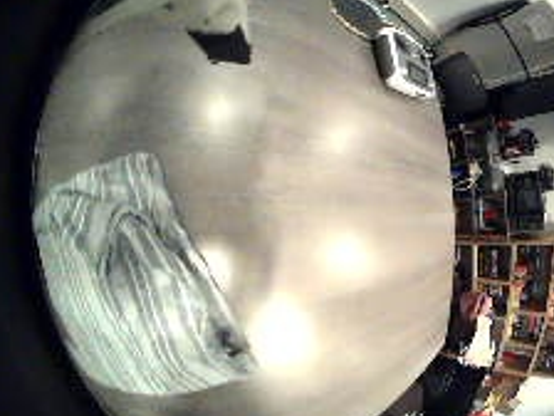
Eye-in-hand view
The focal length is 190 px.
What's the distance from my viewpoint to the spot at (478, 241) (cm)? No need to be exact. Tell me briefly.
Answer:
It's 98 centimeters away.
the depth at the spot at (392, 169) (cm)? No need to be exact. Tell me briefly.
Answer:
27 centimeters from the camera.
Estimate the distance between the camera and the spot at (520, 191). I need it in cm. No need to be exact. Tell me briefly.
Answer:
Approximately 59 centimeters.
Give the depth of the spot at (508, 196) relative to the camera. I need it in cm. No need to be exact. Tell me briefly.
Answer:
71 centimeters.
The spot at (409, 345) nearer to the lens than the spot at (520, 209)? (Y/N)
Answer:
Y
Range to the spot at (290, 266) (cm)? No need to be exact. Tell me briefly.
Answer:
22 centimeters or so.
What's the 3D distance the spot at (392, 169) to the spot at (290, 266) (cm)? No need to be exact. Tell me briefly.
Answer:
They're about 23 centimeters apart.
Distance of the spot at (478, 241) relative to the spot at (520, 191) (cm)? No need to be exact. Tell me briefly.
Answer:
Roughly 62 centimeters in a straight line.
